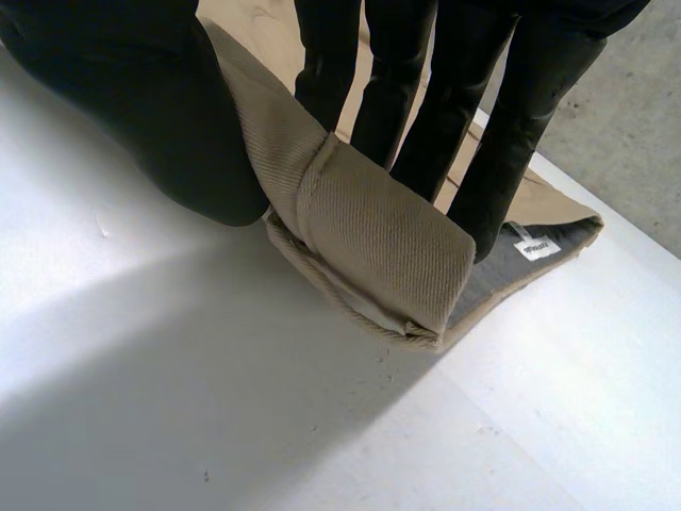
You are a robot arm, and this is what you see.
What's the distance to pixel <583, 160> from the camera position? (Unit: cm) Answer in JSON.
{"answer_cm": 60}
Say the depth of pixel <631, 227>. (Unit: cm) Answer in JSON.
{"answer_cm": 57}
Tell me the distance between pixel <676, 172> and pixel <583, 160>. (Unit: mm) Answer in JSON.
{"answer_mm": 109}
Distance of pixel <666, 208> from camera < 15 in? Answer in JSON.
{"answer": false}
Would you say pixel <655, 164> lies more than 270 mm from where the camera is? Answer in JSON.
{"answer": true}
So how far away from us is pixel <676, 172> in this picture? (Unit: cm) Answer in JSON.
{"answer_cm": 54}
